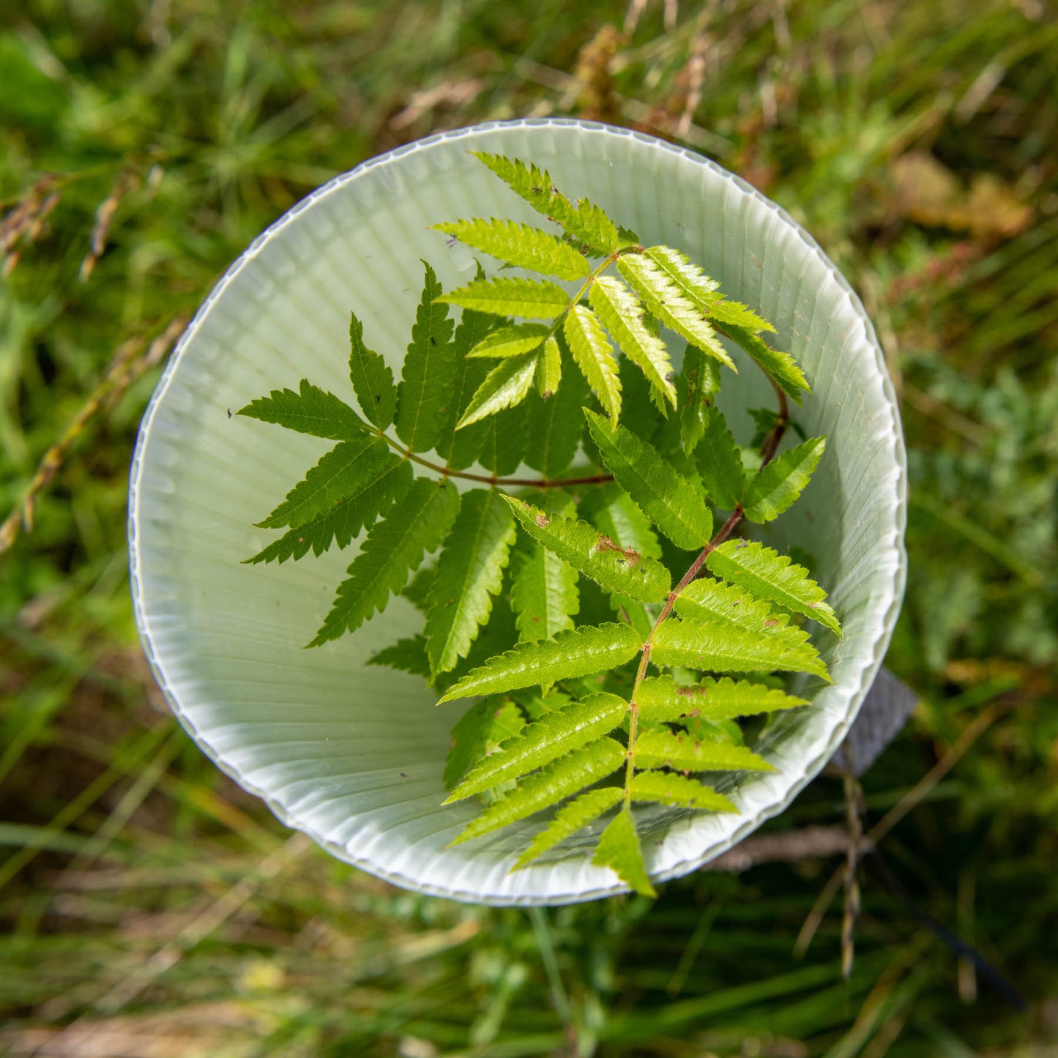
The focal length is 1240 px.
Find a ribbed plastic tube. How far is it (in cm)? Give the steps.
Location: (245, 468)
Edges: (171, 701), (832, 268)
Size in the image = sqrt((832 - 171)**2 + (701 - 268)**2) = 790 px
Physical size ~ 10.0 cm
Depth = focal length * physical size / size in the image = 1240 * 10.0 / 790 = 15.7 cm
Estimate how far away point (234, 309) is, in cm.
15.9
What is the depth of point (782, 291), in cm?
15.4
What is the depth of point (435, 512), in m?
0.157
